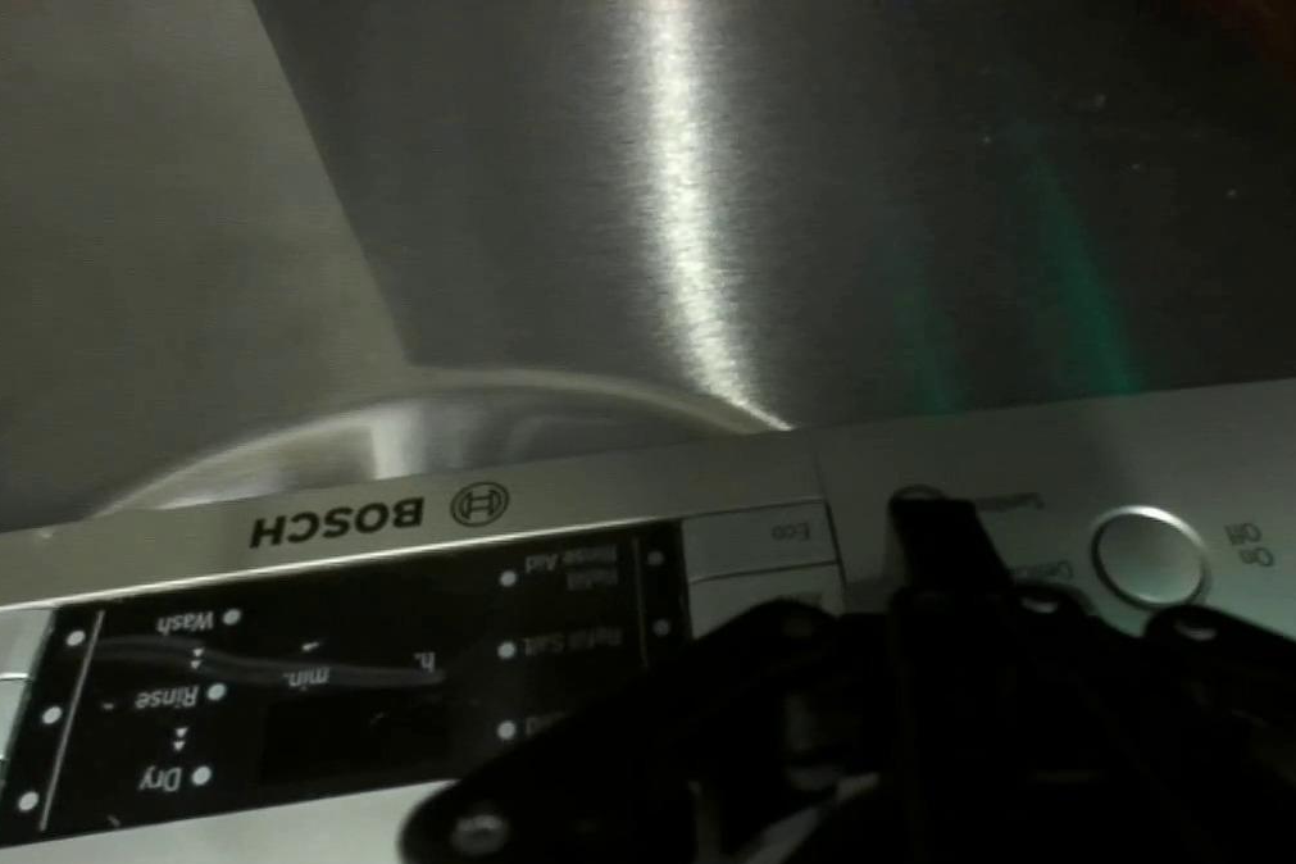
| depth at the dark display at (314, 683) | 17 centimetres |
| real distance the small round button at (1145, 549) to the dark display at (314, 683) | 16 centimetres |
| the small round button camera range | 18 centimetres |
